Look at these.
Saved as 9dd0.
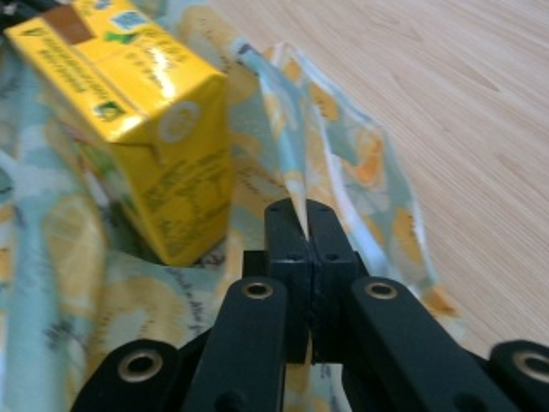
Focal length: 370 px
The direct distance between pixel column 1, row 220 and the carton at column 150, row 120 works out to 13.3 centimetres.
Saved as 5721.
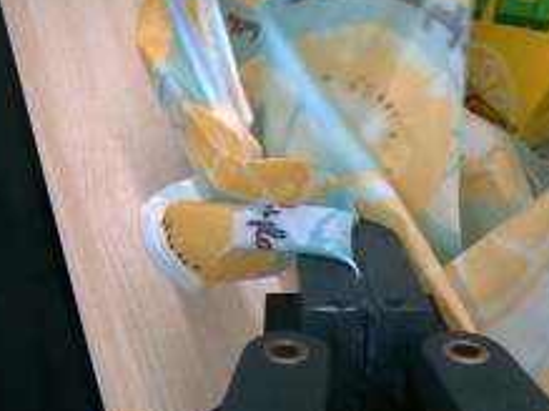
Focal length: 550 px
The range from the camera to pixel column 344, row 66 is 10.6 centimetres.
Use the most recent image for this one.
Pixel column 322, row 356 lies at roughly 6.9 centimetres from the camera.
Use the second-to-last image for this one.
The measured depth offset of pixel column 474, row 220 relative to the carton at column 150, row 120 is 11.1 centimetres.
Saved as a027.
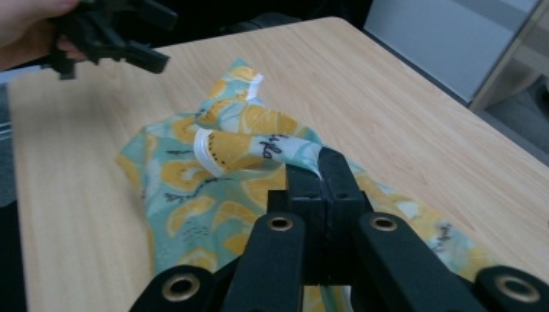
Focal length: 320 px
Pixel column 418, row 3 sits 140.0 centimetres from the camera.
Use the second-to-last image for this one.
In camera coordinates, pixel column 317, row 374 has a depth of 6.5 centimetres.
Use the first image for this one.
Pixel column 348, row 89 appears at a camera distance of 26.5 centimetres.
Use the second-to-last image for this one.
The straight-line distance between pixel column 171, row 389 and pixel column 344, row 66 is 10.2 centimetres.
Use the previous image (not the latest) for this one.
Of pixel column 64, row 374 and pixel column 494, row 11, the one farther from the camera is pixel column 64, row 374.
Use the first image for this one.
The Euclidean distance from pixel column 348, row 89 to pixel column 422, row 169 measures 7.8 centimetres.
